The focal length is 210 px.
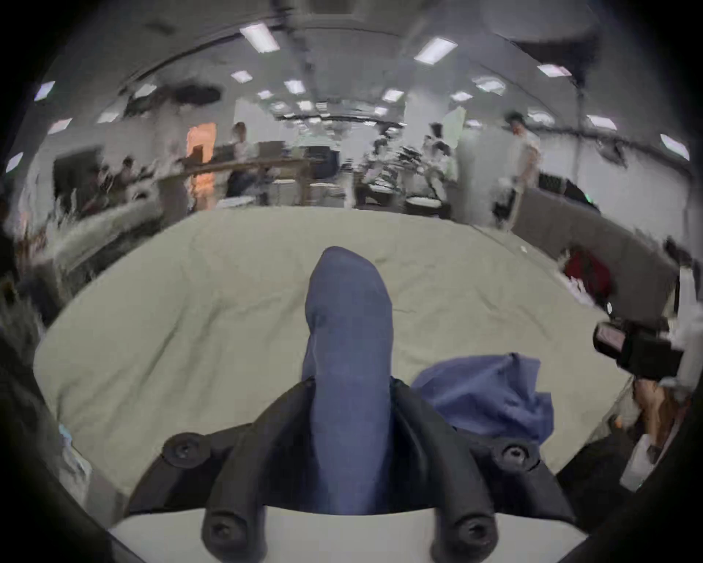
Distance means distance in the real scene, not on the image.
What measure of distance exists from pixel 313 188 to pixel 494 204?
9.166ft

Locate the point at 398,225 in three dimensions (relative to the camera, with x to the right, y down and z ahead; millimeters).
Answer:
(194, -233, 830)

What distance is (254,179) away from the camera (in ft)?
7.952

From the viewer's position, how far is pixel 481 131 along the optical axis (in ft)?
7.047

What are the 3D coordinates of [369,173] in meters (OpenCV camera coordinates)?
(0.311, -1.966, 3.459)

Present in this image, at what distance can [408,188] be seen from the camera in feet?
11.845

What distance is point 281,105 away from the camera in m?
5.789

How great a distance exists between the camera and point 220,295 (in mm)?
350

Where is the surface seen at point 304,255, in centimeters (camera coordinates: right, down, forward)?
(-12.0, -6.8, 51.9)

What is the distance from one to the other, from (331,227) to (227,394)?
0.641 m

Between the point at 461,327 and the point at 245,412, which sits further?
the point at 461,327

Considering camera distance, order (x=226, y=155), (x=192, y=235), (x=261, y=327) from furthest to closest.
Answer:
(x=226, y=155)
(x=192, y=235)
(x=261, y=327)

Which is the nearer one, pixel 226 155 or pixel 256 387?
pixel 256 387

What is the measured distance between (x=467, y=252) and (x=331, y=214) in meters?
0.586

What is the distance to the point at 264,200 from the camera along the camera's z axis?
2.650 meters

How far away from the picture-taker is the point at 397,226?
0.829 meters

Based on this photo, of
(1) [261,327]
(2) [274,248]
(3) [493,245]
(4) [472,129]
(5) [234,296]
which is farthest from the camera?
(4) [472,129]

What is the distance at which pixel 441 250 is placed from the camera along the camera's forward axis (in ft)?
2.099

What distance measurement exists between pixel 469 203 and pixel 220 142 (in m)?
6.874

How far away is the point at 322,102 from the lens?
5.958 meters

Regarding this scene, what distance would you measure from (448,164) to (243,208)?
11.201ft

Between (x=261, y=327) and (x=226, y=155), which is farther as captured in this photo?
(x=226, y=155)

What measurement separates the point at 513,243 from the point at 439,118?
5675mm
